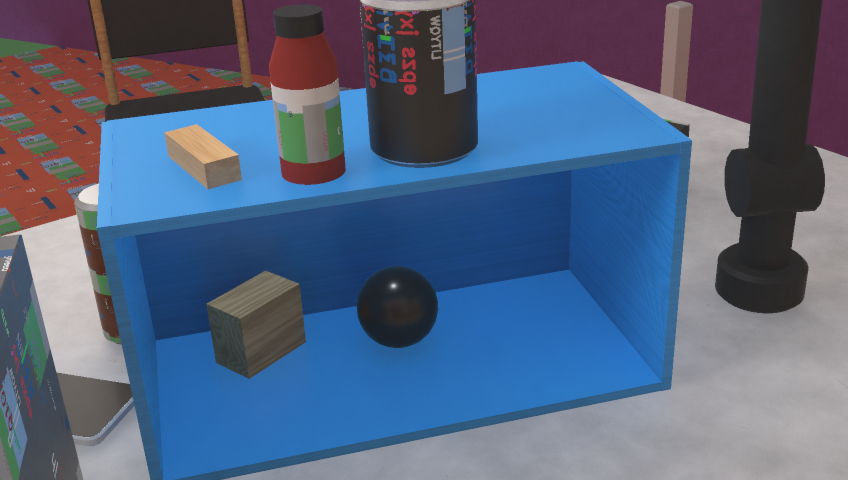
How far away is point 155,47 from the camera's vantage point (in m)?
2.87

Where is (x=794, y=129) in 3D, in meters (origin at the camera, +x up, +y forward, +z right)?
(0.088, 0.815, 0.297)

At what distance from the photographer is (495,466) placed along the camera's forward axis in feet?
2.35

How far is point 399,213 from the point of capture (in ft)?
2.86

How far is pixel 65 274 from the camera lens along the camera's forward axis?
993 mm

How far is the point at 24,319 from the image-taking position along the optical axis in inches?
22.68

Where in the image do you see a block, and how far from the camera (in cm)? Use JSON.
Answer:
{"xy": [203, 156], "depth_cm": 65.6}

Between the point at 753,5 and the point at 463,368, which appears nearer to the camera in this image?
the point at 463,368

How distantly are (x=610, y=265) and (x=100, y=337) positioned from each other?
444 mm

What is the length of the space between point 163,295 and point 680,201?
0.42m

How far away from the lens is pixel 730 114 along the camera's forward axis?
3590 mm

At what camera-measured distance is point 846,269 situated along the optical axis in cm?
93.8

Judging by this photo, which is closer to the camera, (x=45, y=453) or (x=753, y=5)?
(x=45, y=453)

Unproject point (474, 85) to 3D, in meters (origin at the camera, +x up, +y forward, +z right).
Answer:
(0.101, 0.665, 0.033)

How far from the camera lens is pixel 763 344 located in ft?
2.74

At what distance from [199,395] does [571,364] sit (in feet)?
0.96

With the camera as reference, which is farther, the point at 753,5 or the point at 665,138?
the point at 753,5

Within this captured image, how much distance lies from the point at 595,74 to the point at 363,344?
291 millimetres
